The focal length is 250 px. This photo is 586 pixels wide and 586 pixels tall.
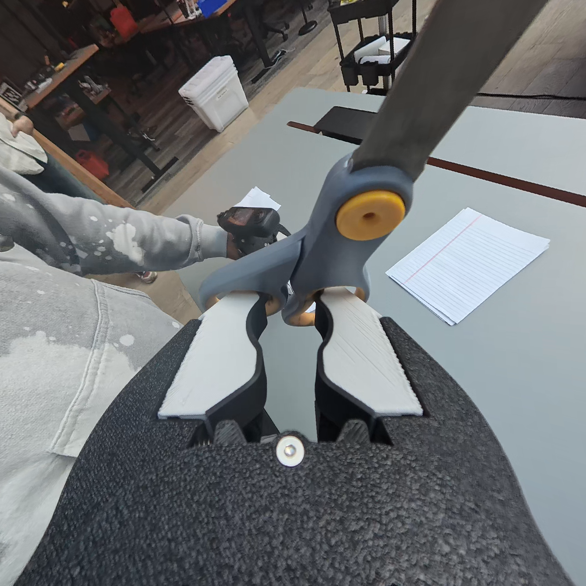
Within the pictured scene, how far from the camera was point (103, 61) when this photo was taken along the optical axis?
13.563 ft

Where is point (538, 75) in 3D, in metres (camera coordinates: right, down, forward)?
(1.440, -1.279, 1.444)

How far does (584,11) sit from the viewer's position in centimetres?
152.4

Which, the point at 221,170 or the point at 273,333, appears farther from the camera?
the point at 221,170

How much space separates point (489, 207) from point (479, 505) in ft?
1.727

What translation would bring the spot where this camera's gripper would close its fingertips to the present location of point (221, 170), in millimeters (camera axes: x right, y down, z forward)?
(-250, -413, 703)

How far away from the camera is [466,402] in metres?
0.065

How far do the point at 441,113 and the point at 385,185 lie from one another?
0.017m

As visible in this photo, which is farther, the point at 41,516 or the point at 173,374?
the point at 41,516

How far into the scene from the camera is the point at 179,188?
2562 mm

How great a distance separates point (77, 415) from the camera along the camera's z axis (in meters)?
0.209

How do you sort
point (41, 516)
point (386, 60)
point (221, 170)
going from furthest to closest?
point (386, 60) → point (221, 170) → point (41, 516)

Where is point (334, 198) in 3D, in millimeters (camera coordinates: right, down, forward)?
(11, -26, 68)

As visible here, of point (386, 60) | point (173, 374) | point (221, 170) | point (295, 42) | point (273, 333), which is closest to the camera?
point (173, 374)

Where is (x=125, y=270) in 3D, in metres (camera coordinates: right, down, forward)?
(-0.297, -0.040, 0.437)

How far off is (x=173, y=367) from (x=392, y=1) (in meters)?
1.855

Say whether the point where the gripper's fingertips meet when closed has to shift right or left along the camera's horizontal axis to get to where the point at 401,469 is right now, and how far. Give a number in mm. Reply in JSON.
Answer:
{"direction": "right", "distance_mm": 22}

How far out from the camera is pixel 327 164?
648 millimetres

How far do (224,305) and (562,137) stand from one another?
66.5 centimetres

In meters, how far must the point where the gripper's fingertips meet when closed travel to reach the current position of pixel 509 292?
0.382

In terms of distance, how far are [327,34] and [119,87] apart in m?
4.076

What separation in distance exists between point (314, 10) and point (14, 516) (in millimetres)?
5130

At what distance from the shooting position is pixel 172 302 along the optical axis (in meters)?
1.804

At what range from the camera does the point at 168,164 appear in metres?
2.879

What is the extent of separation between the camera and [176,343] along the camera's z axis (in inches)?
3.28

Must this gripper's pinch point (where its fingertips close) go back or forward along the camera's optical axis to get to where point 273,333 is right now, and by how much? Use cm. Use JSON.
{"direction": "forward", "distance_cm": 33.5}

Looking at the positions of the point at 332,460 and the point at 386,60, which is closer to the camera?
the point at 332,460
